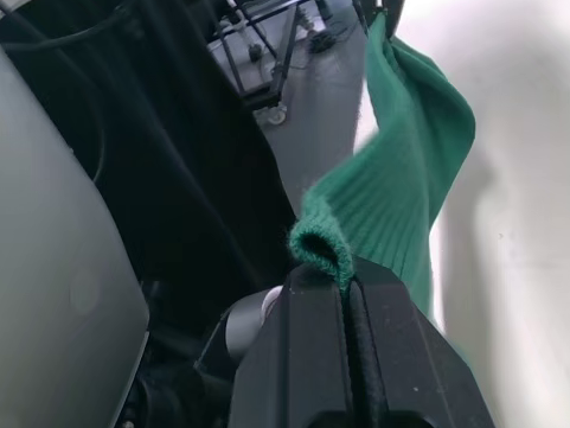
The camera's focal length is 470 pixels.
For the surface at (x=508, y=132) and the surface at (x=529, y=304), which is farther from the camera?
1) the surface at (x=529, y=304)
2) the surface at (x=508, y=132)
2
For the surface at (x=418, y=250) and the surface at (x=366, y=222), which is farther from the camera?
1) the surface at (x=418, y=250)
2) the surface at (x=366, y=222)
1
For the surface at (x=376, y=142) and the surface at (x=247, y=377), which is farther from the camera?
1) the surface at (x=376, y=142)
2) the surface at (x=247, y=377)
1
